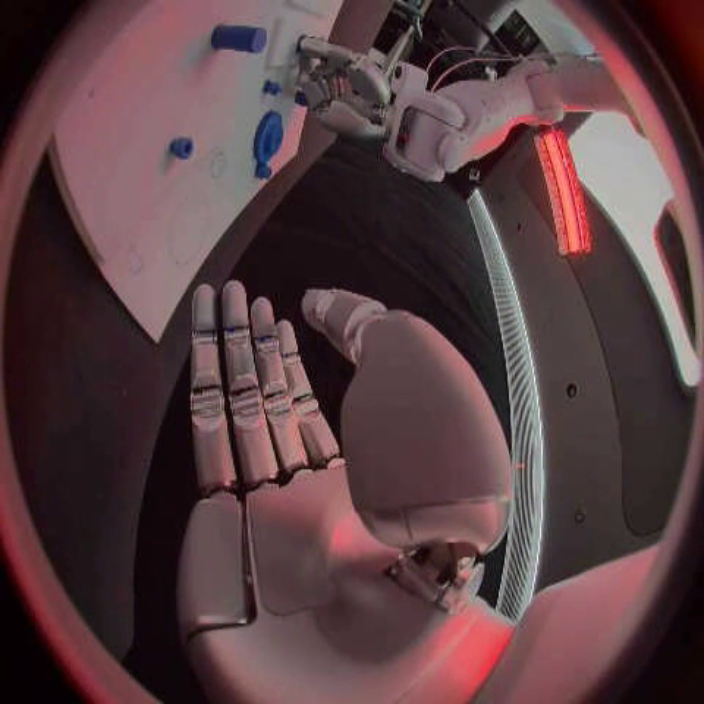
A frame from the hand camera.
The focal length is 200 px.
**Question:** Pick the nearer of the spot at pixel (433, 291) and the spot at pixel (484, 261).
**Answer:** The spot at pixel (433, 291)

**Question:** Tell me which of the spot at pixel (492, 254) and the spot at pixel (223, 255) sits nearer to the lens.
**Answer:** The spot at pixel (223, 255)

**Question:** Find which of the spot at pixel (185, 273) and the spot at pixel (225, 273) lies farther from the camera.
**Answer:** The spot at pixel (225, 273)

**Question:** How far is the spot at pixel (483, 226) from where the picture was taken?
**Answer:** Approx. 2.14 m

